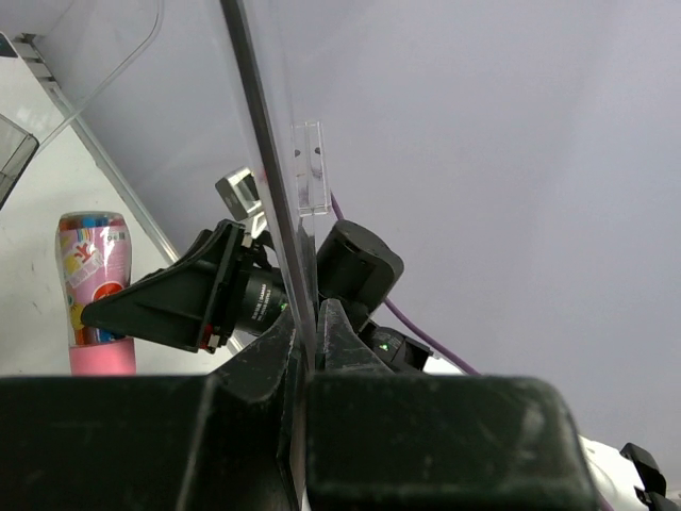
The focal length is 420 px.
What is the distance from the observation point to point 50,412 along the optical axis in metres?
0.033

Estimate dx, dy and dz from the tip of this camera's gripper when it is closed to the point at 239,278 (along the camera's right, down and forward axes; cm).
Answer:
(-5.7, -0.4, 13.3)

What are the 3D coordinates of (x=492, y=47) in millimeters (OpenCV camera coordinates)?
(179, -238, 465)

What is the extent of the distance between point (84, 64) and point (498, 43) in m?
0.554

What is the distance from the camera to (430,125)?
1.678ft

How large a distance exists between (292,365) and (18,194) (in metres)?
0.504

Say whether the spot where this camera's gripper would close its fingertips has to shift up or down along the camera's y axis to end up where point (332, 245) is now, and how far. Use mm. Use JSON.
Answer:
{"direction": "up", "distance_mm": 28}

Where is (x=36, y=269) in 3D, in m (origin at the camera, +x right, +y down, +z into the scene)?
(-0.310, 0.011, 0.434)

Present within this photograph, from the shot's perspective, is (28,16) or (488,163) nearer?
(488,163)

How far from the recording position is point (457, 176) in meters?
0.526

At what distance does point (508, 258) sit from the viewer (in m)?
0.547

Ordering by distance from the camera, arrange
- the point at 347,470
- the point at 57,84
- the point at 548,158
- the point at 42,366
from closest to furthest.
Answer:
the point at 347,470 → the point at 42,366 → the point at 548,158 → the point at 57,84

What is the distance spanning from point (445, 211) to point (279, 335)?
47.7 centimetres

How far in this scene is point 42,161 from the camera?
0.496 meters

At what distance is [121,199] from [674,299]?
736mm

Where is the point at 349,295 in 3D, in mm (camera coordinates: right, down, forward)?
(14, 29, 342)

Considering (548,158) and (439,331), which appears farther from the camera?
(439,331)

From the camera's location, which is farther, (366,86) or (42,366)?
(366,86)

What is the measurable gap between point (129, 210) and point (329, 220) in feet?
0.924

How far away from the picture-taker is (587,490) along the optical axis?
0.029m

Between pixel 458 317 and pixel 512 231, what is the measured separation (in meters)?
0.144

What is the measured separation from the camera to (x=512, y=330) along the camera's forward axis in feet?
1.916

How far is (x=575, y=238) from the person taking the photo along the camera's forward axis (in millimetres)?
517

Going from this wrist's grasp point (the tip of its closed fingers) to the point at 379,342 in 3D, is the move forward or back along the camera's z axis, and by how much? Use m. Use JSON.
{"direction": "forward", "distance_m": 0.225}

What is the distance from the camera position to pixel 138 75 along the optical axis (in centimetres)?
57.6

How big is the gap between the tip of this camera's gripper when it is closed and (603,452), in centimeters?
31.2

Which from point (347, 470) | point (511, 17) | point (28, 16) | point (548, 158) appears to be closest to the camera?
point (347, 470)
